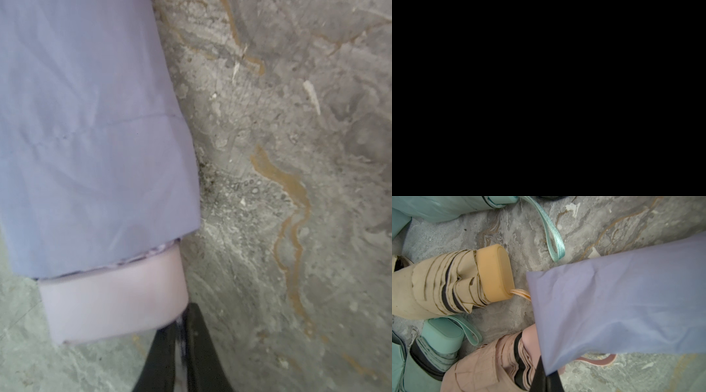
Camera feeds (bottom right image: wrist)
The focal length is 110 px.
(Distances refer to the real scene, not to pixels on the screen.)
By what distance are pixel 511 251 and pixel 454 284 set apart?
0.210ft

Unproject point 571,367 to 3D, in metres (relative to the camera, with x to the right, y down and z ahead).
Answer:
(0.030, 0.076, 0.126)

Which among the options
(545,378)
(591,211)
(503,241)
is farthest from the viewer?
(503,241)

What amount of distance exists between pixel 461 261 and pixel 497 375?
0.10 meters

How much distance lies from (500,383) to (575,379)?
0.08 metres

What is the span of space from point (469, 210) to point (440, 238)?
0.219 feet

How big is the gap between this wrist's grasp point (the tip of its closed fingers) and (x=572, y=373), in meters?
0.06

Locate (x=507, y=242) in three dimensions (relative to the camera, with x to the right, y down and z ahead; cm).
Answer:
(-4.4, -5.7, 12.5)

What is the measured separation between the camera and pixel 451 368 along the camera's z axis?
0.14 m

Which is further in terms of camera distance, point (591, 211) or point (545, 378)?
point (591, 211)

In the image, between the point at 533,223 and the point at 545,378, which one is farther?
the point at 533,223

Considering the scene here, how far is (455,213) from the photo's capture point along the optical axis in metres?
0.12

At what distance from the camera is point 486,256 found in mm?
103

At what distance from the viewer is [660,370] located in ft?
0.34

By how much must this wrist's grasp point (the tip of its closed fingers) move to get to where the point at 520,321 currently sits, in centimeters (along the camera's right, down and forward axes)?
(-3.1, -2.2, 3.8)

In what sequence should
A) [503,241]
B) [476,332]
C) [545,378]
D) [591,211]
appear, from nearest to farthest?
[545,378] → [591,211] → [503,241] → [476,332]

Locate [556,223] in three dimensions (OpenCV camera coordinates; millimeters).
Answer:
(10, -68, 110)

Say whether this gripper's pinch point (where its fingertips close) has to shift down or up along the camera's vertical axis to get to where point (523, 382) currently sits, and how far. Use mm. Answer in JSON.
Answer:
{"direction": "down", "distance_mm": 25}

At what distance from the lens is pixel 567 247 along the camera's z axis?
110mm

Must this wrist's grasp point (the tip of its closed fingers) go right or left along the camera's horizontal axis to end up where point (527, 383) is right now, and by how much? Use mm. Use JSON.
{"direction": "left", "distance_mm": 18}

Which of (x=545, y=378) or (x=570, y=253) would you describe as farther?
(x=570, y=253)

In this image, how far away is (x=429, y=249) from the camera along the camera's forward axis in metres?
0.15

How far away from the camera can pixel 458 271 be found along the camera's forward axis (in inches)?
4.08

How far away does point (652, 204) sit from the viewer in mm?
91

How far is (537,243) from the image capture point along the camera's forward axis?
0.383 feet

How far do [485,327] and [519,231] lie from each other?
0.12 m
